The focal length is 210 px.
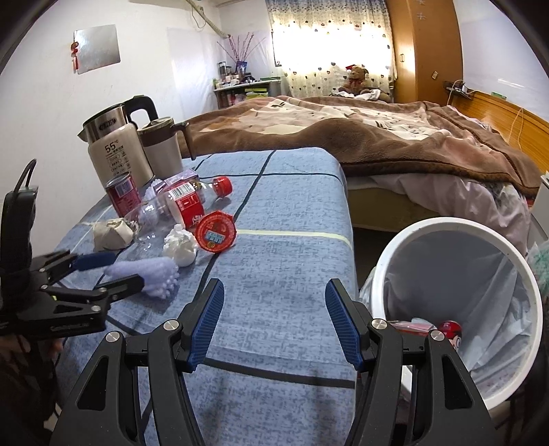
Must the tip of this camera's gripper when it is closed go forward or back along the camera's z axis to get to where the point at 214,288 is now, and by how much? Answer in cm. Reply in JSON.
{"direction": "back", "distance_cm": 2.3}

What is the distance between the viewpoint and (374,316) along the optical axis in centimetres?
15.4

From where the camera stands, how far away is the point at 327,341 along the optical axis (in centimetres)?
14.4

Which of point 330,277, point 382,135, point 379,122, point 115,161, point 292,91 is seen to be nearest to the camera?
point 330,277

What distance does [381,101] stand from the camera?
1.789 meters

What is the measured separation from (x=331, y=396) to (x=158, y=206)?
263 millimetres

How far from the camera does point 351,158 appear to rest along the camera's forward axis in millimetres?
532

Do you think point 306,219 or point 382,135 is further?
point 382,135

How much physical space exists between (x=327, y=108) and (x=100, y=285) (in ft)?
4.512

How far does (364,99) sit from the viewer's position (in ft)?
5.889

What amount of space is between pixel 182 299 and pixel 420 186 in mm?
607

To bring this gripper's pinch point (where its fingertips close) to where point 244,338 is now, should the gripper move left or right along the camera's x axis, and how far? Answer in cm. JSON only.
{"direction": "left", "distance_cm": 2.4}

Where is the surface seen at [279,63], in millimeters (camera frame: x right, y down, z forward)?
(86, -2102, 2035)

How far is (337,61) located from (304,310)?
2.797 meters

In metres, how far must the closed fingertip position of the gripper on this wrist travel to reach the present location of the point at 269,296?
0.057

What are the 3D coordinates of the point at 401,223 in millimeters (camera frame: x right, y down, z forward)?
(399, -22, 570)

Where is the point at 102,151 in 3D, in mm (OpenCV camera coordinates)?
(-371, -174, 323)

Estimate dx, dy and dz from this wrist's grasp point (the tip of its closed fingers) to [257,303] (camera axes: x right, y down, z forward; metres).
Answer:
(-0.014, 0.027, 0.048)

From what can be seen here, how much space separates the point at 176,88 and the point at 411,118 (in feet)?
6.524

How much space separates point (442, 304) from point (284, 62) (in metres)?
2.842

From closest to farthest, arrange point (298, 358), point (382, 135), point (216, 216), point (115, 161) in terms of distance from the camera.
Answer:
point (298, 358) → point (216, 216) → point (115, 161) → point (382, 135)

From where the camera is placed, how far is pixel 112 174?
0.363 meters

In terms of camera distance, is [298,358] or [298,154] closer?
[298,358]

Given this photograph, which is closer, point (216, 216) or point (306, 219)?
point (216, 216)

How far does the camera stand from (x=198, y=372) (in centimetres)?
13.1

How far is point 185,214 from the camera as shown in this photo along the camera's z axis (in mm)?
245

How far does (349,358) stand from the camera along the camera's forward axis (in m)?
0.072
